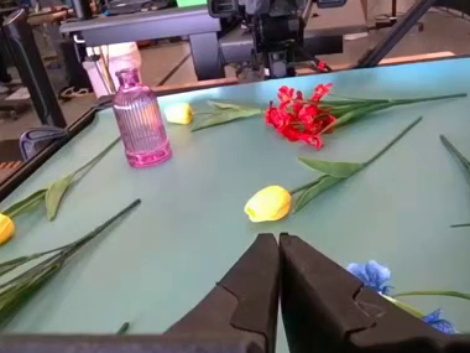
Looking at the yellow tulip at [267, 207], how wide is it in cm? Round it.
Answer: 3
Roughly how long would you say the yellow tulip at [267, 207] is in cm? Round it.
Answer: 5
